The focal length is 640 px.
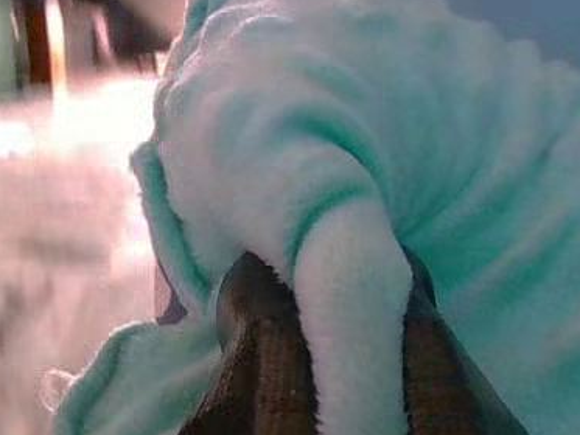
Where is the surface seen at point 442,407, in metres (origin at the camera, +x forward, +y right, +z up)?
(0.059, 0.015, -0.018)

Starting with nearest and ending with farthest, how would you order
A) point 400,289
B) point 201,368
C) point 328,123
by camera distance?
point 400,289, point 328,123, point 201,368

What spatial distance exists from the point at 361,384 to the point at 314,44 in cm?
7.3

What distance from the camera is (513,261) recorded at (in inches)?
4.36

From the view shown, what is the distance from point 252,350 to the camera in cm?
6.5

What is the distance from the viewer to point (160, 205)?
115 mm

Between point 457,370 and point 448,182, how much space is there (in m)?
0.06

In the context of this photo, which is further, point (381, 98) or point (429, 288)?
point (381, 98)

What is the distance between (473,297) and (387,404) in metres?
0.05

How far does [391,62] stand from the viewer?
123 millimetres

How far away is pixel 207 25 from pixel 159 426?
0.251ft

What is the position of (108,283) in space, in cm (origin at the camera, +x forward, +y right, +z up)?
(101.8, -29.6, -10.9)

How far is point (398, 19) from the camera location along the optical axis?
13.2 cm

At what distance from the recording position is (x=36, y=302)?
94.9 cm

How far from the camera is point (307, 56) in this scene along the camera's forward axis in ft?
0.35

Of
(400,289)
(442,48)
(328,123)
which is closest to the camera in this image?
(400,289)

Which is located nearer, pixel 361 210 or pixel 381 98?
pixel 361 210

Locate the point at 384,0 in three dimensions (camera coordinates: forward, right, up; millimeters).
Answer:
(137, 20, 46)

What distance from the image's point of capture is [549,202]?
120 millimetres

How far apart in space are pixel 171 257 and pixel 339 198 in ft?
0.16

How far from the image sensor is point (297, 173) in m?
0.07
